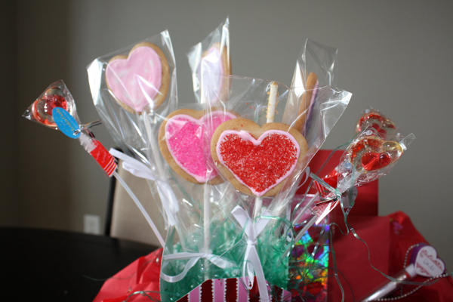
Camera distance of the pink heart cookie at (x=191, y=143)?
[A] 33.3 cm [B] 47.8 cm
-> B
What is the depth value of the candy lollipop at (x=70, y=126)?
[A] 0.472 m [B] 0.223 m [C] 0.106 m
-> A
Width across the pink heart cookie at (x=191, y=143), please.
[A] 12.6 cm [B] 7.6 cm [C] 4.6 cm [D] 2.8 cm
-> B
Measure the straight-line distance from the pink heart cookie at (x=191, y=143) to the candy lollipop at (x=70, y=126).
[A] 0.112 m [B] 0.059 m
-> A
